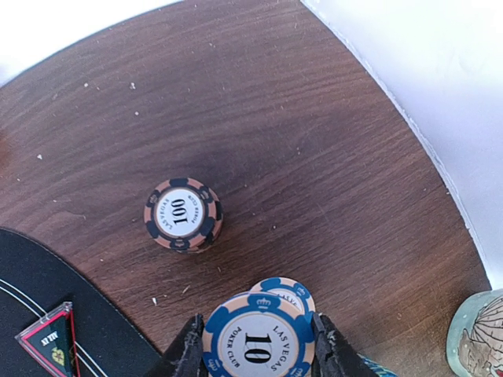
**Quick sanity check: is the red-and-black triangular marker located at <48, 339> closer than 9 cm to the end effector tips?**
no

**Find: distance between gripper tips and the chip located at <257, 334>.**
Around 1.1 cm, I'd say.

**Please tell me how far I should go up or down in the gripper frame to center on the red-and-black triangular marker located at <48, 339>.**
You'd move 6.9 cm down.

